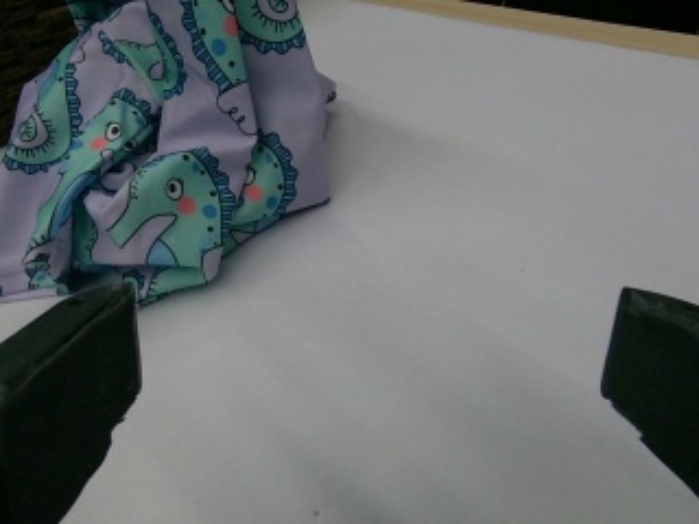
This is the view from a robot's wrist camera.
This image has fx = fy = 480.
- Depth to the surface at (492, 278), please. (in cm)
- roughly 21.8cm
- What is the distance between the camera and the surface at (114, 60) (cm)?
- roughly 22.7cm
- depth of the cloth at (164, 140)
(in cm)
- roughly 22.0cm
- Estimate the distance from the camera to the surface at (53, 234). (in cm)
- roughly 21.3cm
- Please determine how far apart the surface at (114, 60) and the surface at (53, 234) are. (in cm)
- roughly 9.1cm
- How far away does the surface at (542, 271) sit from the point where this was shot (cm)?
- roughly 21.8cm
